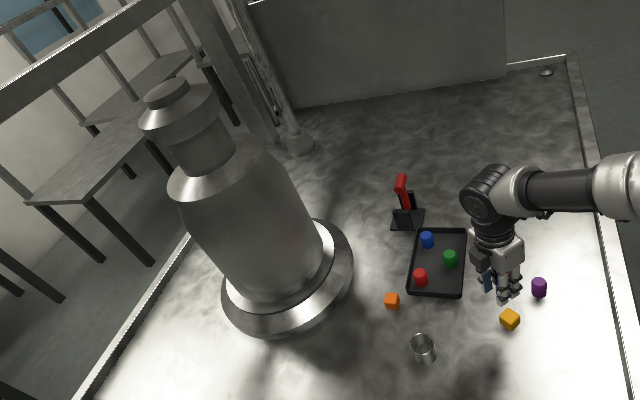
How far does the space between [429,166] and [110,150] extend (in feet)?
8.451

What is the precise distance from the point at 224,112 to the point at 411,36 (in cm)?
352.3

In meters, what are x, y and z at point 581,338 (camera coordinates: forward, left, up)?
(0.827, -0.552, -0.292)

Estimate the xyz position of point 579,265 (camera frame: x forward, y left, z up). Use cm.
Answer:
(94.1, -62.4, -15.7)

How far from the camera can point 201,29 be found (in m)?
1.538

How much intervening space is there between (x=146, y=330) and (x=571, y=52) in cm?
186.1

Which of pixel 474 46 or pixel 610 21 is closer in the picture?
pixel 474 46

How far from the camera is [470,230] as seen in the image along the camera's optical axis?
27.66 inches

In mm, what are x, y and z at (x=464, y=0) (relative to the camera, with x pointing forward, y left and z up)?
(1464, -540, 746)

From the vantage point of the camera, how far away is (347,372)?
37.36 inches

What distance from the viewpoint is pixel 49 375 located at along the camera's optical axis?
8.435 feet

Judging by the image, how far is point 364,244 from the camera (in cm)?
122.7

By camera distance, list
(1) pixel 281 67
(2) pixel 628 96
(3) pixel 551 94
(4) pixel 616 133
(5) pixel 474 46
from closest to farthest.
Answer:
(3) pixel 551 94
(5) pixel 474 46
(1) pixel 281 67
(4) pixel 616 133
(2) pixel 628 96

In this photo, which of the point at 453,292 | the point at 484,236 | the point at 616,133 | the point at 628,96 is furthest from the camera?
the point at 628,96

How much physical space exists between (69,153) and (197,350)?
12.170ft

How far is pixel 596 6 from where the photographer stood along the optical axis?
11.618ft

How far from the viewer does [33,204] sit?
2.828m

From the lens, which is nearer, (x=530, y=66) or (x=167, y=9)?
(x=530, y=66)

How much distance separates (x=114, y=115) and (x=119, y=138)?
0.647 metres

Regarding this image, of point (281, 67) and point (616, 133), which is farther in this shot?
point (616, 133)

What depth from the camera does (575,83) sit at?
1.381 m

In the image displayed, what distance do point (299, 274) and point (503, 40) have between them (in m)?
1.214

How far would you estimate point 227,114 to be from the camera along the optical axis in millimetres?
4261
